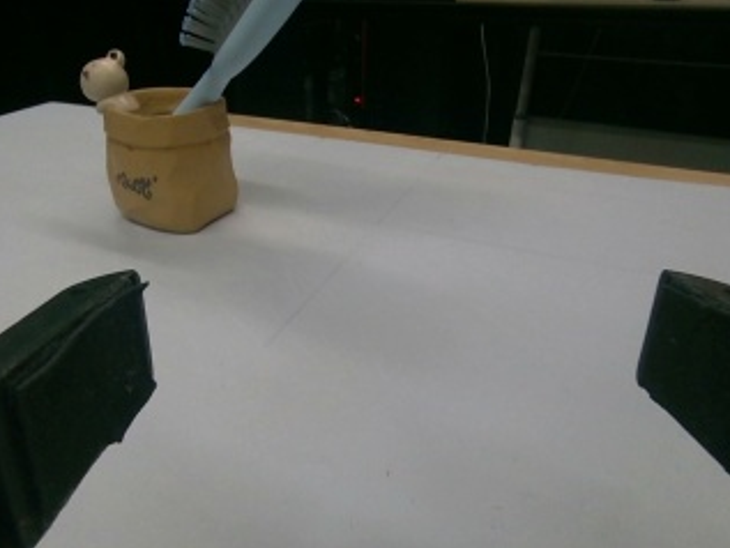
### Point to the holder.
(169,160)

